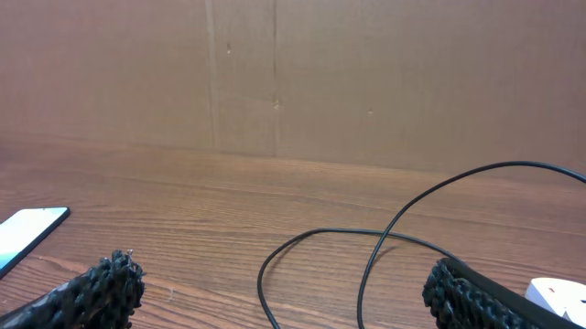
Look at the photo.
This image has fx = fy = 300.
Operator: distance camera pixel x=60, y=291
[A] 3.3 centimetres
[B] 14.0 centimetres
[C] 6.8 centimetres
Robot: [C] 6.8 centimetres
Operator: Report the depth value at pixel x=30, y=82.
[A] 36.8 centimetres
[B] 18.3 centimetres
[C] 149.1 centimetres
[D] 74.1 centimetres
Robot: [D] 74.1 centimetres
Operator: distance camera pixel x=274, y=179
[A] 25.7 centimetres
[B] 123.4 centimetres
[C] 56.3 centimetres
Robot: [C] 56.3 centimetres
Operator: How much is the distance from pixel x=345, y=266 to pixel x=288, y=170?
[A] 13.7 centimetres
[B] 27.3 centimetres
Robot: [B] 27.3 centimetres
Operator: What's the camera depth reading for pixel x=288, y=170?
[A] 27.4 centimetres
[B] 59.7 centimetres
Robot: [B] 59.7 centimetres
